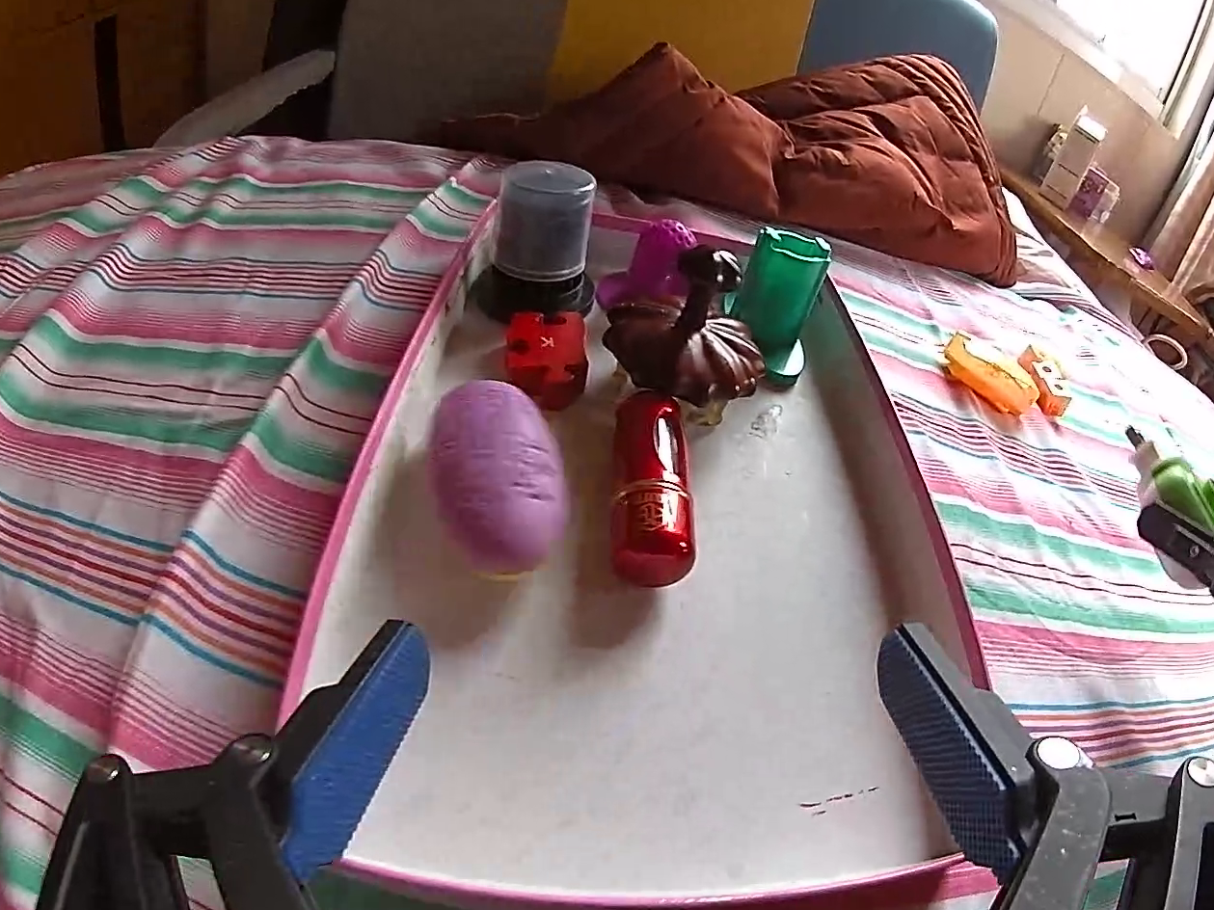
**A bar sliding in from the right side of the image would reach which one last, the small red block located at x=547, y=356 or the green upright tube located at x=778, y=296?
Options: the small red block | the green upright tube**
the small red block

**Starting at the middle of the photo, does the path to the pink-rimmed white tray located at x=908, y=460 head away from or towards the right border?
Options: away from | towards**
towards

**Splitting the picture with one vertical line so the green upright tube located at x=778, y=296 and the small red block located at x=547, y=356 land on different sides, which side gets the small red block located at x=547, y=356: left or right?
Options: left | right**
left

